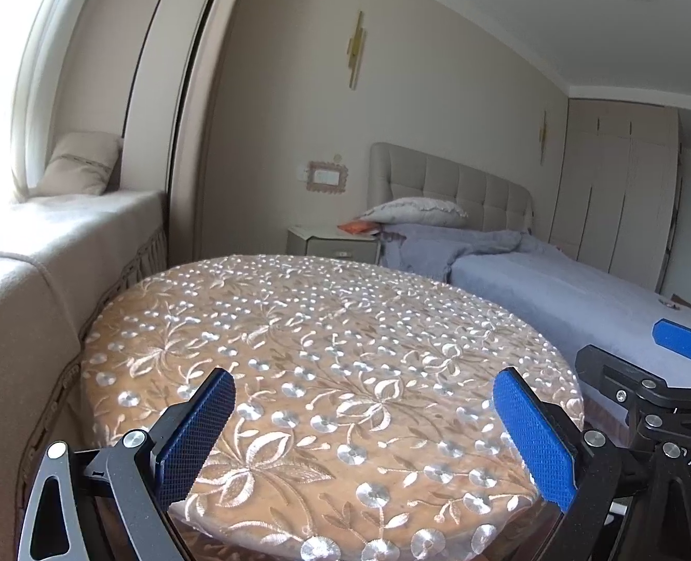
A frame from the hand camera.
Prompt: Of point 486,29 and the round bench @ 319,354, which has the smaller depth?
A) the round bench @ 319,354
B) point 486,29
Response: A)

Prompt: What is the depth value of point 337,466?
A) 575 millimetres
B) 355 millimetres
C) 136 millimetres
D) 220 millimetres
Response: D)

Prompt: How long would a straight line from the round bench @ 319,354 to point 486,29 be?
A) 3237 millimetres
B) 1521 millimetres
C) 6888 millimetres
D) 715 millimetres
Response: A)

Prompt: Does point 276,533 lie beyond 380 millimetres of the camera?
A) Yes
B) No
Response: B)

Prompt: Can you tell how far point 258,117 is from the camera?
A) 979 millimetres
B) 1674 millimetres
C) 573 millimetres
D) 335 millimetres
Response: B)

Prompt: Determine whether point 515,184 is located at a distance greater than 1000 millimetres from the camera.
A) No
B) Yes
Response: B)

Prompt: Which is farther from the spot the photo was taken from, point 170,196 or point 388,304?
A) point 388,304
B) point 170,196
Response: B)

Prompt: How far apart, point to point, are point 276,533 and point 337,466?
A) 79 millimetres
B) 36 millimetres
C) 118 millimetres
D) 53 millimetres
Response: A)

